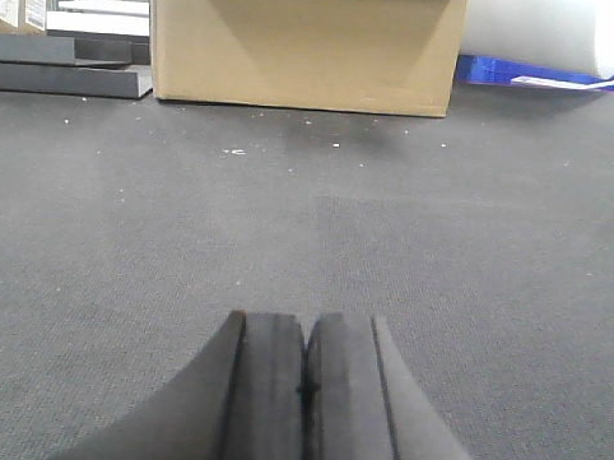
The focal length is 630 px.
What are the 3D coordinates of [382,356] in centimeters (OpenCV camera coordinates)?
(1.2, 2.0, 10.1)

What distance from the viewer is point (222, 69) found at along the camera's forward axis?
34.52 inches

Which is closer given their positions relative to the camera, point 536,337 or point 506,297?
point 536,337

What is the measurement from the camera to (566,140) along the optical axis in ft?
2.848

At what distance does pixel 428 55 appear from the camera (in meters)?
0.918

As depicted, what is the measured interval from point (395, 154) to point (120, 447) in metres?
0.697

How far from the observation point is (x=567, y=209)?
0.621 metres

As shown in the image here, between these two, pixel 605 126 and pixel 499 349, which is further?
pixel 605 126

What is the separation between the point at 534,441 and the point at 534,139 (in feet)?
2.063

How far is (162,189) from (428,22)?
1.678ft

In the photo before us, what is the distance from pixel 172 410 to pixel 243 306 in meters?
0.319

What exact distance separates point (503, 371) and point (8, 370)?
0.874 feet

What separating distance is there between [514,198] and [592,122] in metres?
0.436

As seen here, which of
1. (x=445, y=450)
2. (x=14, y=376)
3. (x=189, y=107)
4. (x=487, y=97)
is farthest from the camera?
(x=487, y=97)

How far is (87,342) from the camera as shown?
1.150ft

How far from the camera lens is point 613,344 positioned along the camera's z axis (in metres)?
0.398

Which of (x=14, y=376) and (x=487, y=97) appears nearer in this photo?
(x=14, y=376)

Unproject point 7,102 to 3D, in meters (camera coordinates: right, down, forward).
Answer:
(-0.401, -0.171, 0.840)

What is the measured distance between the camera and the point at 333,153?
734 mm

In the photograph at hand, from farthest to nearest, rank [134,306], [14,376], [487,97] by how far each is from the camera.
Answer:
[487,97]
[134,306]
[14,376]

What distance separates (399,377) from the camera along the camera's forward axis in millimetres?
97

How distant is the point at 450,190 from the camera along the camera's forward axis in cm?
64.8

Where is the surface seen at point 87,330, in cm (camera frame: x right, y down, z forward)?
(-12.6, 5.8, 36.0)
